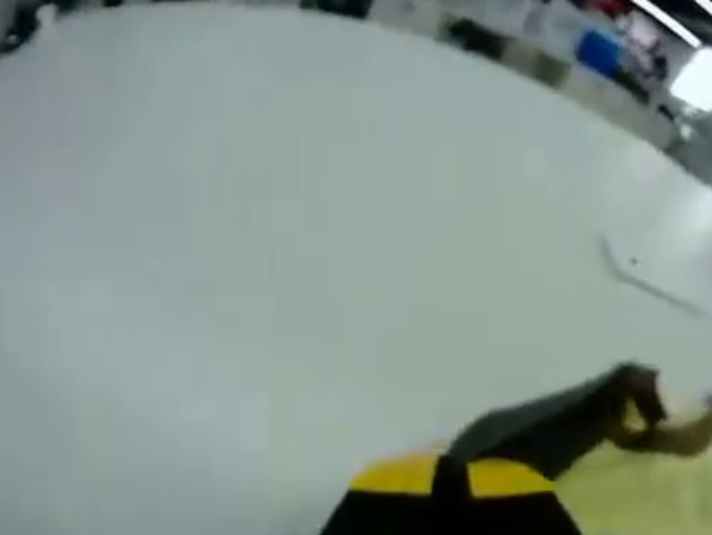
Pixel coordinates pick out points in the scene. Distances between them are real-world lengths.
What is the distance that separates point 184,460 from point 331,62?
1.519ft

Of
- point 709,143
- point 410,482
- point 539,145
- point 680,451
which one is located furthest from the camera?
point 709,143

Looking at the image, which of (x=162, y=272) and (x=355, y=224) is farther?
(x=355, y=224)

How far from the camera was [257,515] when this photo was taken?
112 mm

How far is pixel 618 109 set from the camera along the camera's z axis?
1.590 metres

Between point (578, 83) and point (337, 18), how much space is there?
166.5cm

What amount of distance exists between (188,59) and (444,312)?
460mm

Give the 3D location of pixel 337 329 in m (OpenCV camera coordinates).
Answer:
(-0.009, 0.029, 0.174)

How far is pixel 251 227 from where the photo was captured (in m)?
0.211

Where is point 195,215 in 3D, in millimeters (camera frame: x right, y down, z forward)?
(-101, -33, 209)

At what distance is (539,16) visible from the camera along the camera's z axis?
1.571 metres

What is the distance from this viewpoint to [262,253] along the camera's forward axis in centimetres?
19.9

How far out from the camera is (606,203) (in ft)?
1.095

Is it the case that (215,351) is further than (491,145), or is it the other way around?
(491,145)

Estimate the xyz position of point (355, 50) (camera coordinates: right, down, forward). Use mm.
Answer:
(-21, -331, 494)

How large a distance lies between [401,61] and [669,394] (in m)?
0.547

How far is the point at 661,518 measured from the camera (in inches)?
3.79

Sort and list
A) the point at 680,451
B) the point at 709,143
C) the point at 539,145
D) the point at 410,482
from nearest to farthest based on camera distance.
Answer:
the point at 410,482 → the point at 680,451 → the point at 539,145 → the point at 709,143

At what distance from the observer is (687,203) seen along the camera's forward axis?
45.3 cm

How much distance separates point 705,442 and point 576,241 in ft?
0.638

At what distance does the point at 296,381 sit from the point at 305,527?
0.062 metres

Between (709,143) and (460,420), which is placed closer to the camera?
(460,420)

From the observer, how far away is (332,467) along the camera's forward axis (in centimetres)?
13.0
